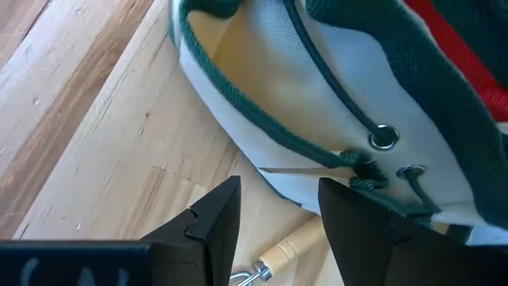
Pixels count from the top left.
jaws-to-wooden handle translation (mm; count right and up and forward as positive) = +32, -85, +74
